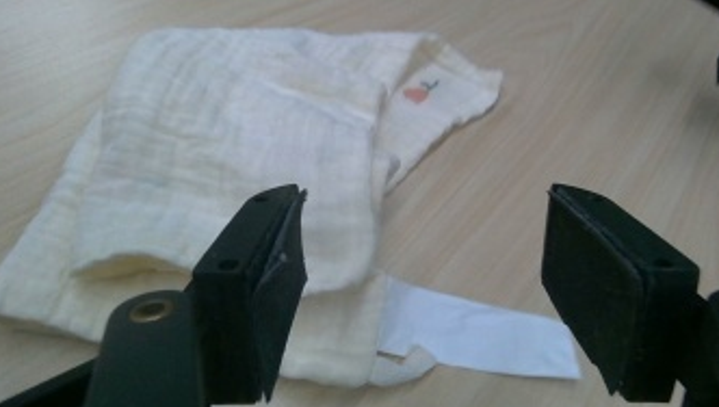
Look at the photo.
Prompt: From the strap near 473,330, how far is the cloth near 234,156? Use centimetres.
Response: 12.3 cm

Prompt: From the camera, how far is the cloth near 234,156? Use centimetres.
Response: 19.3 cm

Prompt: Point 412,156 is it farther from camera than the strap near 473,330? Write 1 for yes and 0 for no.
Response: 1

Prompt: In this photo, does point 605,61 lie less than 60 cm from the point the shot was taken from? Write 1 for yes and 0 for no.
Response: 1

